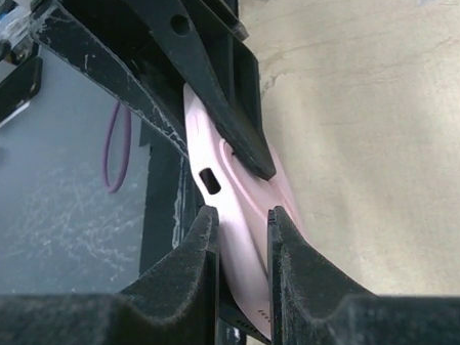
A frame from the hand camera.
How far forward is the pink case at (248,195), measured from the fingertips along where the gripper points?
That'd be 0.8 in.
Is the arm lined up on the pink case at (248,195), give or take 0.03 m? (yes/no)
Yes
